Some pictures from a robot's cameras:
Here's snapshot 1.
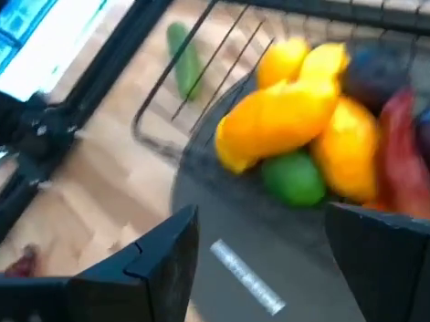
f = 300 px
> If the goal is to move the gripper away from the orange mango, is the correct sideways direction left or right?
left
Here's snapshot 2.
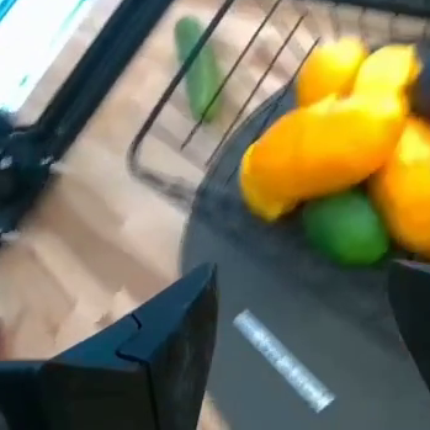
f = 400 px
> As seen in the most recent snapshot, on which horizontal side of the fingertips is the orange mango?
right
